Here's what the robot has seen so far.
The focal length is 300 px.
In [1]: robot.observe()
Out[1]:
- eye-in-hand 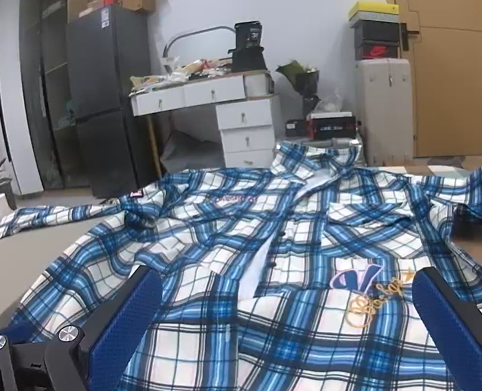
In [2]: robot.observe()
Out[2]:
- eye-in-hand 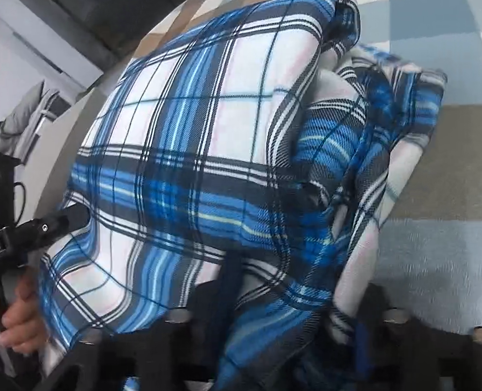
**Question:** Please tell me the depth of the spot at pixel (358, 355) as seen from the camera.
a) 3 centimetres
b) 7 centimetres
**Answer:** b)

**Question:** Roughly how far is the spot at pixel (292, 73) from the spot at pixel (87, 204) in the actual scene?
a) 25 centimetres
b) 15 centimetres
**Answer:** b)

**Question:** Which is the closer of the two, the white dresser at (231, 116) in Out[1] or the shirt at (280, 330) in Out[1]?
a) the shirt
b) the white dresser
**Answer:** a)

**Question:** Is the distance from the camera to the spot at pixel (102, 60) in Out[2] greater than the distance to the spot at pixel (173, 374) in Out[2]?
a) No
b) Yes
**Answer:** b)

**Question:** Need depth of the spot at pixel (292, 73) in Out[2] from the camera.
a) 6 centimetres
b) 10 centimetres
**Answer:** b)

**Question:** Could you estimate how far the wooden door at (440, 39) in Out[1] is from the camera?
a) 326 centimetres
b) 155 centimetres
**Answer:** b)

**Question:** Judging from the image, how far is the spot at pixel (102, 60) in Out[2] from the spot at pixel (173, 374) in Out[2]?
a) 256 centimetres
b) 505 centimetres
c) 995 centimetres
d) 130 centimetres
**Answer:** a)

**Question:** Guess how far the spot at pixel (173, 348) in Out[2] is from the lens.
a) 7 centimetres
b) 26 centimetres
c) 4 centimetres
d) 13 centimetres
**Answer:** a)

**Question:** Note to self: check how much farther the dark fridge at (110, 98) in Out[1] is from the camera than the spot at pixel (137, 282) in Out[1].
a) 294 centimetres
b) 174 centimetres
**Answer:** b)

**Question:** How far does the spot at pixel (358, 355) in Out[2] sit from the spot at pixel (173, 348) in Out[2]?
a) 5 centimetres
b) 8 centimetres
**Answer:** a)

